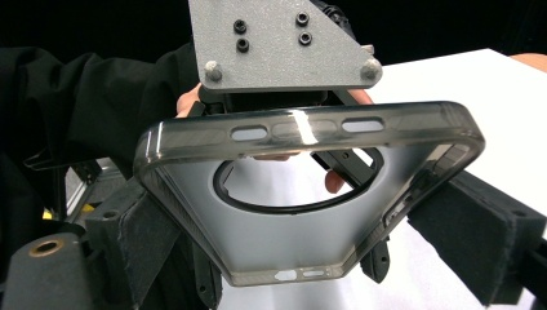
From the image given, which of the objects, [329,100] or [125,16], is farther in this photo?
[125,16]

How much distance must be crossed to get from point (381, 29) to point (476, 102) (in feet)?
2.636

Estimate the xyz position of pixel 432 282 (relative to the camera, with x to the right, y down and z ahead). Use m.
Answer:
(0.121, 0.097, 0.211)

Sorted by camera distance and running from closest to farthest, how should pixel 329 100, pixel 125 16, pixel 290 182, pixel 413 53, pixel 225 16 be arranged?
pixel 225 16
pixel 329 100
pixel 290 182
pixel 125 16
pixel 413 53

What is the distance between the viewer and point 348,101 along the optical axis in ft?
0.526

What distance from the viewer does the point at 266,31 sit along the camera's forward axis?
0.314ft

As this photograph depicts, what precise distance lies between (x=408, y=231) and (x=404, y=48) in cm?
109.8

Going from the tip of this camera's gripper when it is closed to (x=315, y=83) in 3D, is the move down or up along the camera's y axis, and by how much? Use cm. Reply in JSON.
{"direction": "up", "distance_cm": 3.4}

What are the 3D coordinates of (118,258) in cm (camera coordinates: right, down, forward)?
(-3.5, 2.4, 6.4)

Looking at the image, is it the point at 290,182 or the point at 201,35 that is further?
the point at 290,182

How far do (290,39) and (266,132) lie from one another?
62 millimetres

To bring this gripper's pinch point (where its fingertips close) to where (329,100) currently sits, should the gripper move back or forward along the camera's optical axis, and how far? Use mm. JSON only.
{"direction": "forward", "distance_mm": 45}

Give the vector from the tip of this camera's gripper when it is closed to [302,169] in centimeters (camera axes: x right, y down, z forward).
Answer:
(2.6, 1.1, 21.7)

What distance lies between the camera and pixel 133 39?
1.024m

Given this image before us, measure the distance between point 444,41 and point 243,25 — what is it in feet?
4.402

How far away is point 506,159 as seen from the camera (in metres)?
0.300

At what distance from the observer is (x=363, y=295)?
0.212 meters

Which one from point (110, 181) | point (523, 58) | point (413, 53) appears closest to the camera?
point (523, 58)

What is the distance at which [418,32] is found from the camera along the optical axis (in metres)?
1.104

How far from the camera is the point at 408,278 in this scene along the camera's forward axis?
216 mm

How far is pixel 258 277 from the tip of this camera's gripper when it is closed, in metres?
0.070

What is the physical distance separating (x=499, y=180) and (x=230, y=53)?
309mm

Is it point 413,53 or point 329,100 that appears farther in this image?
point 413,53

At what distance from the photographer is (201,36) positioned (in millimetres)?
89

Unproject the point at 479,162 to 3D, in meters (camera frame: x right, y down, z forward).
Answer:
(0.225, 0.008, 0.303)

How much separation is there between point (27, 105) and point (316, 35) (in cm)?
35.7

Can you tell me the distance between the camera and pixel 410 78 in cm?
47.5
